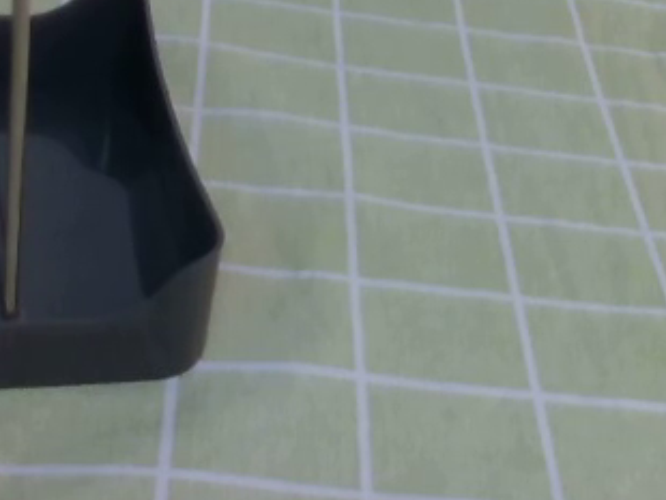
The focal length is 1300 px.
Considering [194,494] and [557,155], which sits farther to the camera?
[557,155]

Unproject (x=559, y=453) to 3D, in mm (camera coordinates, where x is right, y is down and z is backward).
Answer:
(60, 54, -339)

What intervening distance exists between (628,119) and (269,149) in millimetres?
139

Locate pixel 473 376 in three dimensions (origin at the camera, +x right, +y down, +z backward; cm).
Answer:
(3.9, 3.5, -35.6)

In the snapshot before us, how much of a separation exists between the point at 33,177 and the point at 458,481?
0.156 meters

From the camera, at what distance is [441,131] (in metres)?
0.445

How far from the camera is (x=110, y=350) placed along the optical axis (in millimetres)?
318

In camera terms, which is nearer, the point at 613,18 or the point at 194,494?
the point at 194,494

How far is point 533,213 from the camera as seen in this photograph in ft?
1.374

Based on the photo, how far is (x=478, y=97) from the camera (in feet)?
1.528

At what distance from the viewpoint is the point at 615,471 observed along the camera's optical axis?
338 millimetres

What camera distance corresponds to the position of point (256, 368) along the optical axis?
0.343m

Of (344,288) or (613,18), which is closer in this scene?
(344,288)

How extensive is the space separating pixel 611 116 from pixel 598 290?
0.101 metres

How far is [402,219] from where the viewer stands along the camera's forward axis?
1.325 feet

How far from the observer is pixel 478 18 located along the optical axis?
1.668 feet

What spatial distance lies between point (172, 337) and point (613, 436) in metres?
0.121

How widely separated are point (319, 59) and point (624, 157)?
112 millimetres

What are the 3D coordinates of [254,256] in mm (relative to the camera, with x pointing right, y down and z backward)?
(-23, 2, -377)

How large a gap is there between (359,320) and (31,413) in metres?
0.095

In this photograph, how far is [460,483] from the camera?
325 mm
